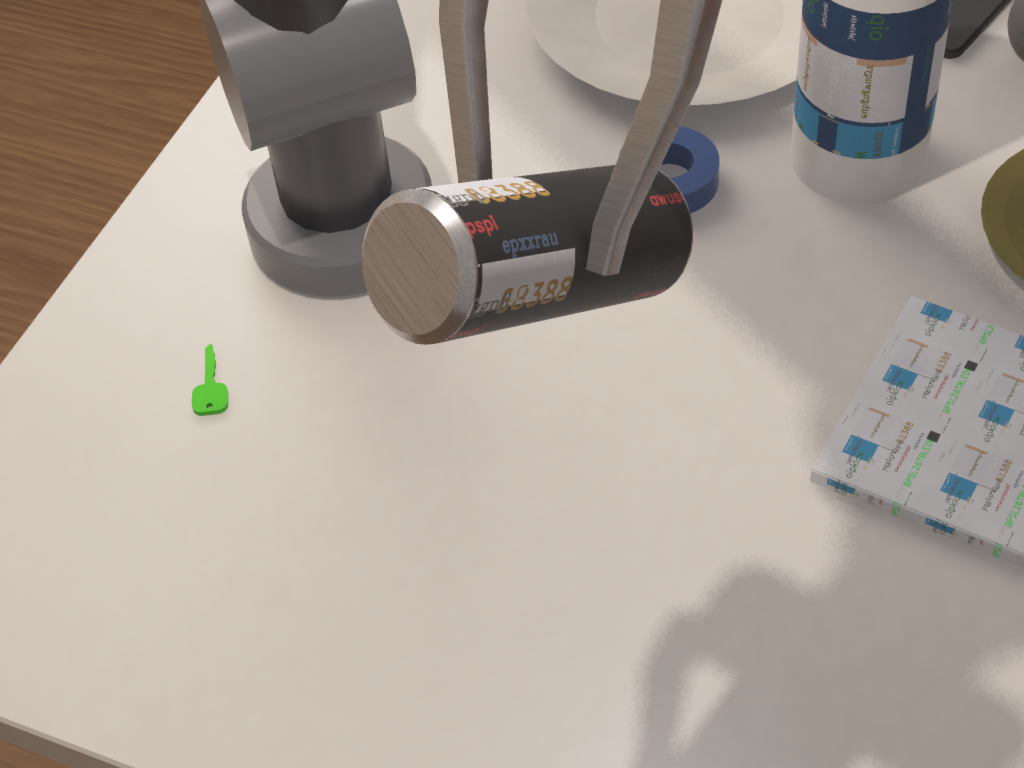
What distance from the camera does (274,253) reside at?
1104 millimetres

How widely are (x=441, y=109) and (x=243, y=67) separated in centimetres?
25.8

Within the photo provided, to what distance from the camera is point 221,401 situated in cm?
106.8

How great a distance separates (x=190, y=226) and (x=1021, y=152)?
540 mm

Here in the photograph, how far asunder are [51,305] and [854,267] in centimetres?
50.7

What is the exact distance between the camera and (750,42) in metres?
1.242

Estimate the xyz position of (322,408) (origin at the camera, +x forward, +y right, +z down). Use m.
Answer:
(1.065, -0.113, 0.015)

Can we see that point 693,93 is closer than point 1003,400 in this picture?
Yes

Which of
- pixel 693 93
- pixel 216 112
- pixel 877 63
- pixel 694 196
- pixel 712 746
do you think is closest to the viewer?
pixel 693 93

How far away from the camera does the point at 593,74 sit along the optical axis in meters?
1.210

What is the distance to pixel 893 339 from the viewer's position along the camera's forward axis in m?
1.056

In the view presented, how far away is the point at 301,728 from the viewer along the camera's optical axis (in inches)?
36.62

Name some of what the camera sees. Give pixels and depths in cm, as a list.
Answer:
- key (210, 390): 107.4 cm

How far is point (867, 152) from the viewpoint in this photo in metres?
1.107

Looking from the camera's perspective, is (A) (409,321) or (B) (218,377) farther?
(B) (218,377)

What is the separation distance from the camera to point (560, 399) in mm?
1058

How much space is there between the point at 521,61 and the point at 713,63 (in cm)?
13.4

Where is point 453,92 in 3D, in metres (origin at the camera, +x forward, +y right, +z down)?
(0.657, -0.022, -0.108)
